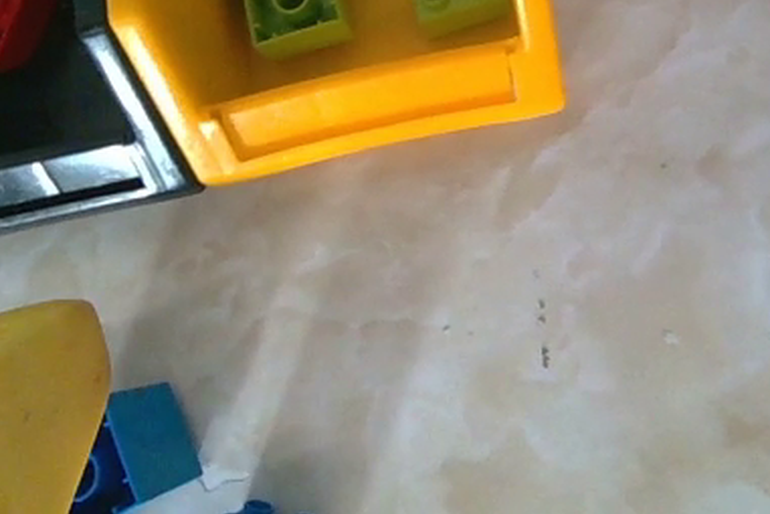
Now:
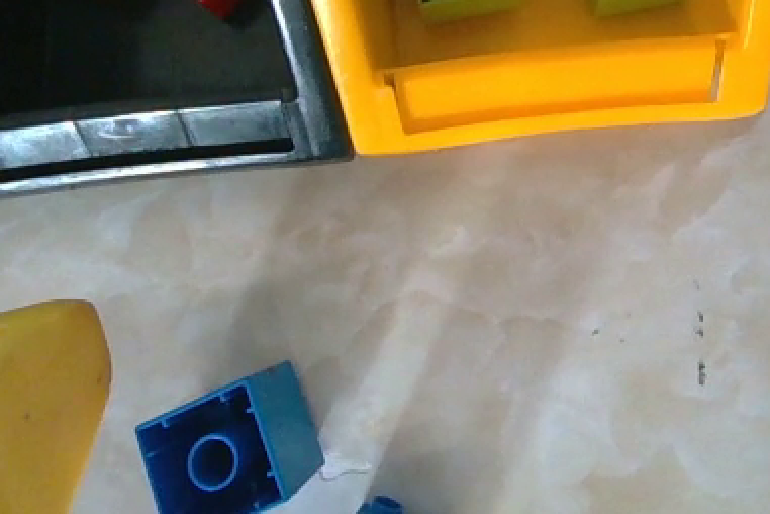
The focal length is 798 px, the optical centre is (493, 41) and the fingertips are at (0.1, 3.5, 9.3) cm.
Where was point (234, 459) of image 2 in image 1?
[96, 473]
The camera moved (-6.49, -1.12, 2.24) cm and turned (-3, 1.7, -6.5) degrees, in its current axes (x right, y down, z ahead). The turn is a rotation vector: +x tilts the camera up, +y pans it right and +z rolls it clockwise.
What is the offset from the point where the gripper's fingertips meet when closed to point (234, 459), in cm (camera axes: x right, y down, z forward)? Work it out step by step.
Same point in image 1: (96, 473)
Lens distortion: small
With the camera's turn undone = (96, 473) rotated by (3, -1.7, 6.5) degrees = (33, 379)
Shift in x = 33 - 234 = -201 px
Pixels from centre = 33 - 493 = -460 px
Depth = (focal length * move right - pixels from centre * move ahead) / shift = (798 * (-6.49) - (-460) * 2.24) / (-201) = (-5179.02 - (-1030.4)) / (-201) = -4148.62 / (-201) = 20.6 cm
Right of the camera: about -6.8 cm
Down from the camera: about 10.9 cm
From the fingertips = (right, down, depth) - fingertips = (-6.8, 10.9, 20.6) - (0.1, 3.5, 9.3) = (-6.9, 7.4, 11.3) cm
Would closing now pinch that exact spot? no
